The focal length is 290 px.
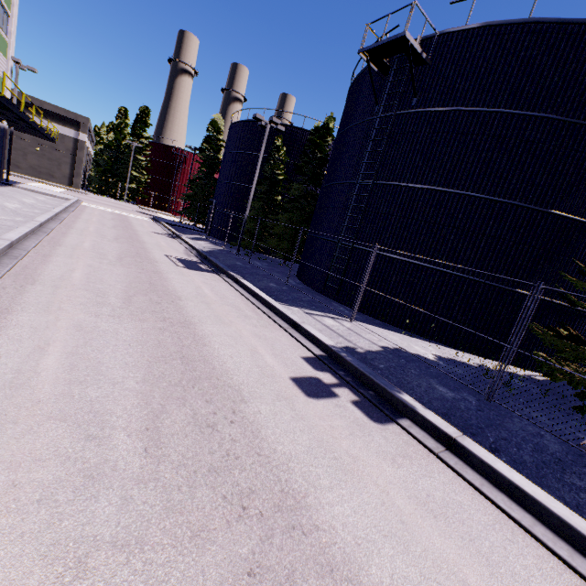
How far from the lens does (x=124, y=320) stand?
6320 millimetres

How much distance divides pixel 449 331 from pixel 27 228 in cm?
1693

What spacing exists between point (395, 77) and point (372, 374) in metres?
14.2

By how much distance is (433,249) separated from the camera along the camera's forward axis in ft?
40.2

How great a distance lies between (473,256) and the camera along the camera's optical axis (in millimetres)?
11703

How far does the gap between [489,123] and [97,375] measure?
1465 centimetres

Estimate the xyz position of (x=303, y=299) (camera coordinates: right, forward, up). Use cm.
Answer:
(48, 1338, -31)

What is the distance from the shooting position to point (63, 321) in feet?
18.2

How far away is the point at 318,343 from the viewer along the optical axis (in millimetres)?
7988

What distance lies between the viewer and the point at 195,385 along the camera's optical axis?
4.75m

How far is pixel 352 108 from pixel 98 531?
763 inches

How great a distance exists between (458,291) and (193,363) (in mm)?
10907

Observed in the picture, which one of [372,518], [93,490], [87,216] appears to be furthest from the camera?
[87,216]

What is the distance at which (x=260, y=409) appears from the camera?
4621 mm

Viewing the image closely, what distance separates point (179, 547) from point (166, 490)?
1.88 feet

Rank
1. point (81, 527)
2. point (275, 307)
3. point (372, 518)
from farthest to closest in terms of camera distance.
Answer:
point (275, 307) > point (372, 518) > point (81, 527)

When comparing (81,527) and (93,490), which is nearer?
(81,527)

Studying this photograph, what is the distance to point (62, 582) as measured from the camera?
205 centimetres

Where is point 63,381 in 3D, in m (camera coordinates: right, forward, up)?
(-3.13, 4.00, -1.21)

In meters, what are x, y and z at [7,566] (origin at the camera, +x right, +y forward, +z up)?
(-2.00, 2.05, -1.91)

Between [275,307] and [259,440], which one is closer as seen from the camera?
[259,440]

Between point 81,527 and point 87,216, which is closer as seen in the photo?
point 81,527

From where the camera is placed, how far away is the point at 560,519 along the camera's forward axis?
3738mm
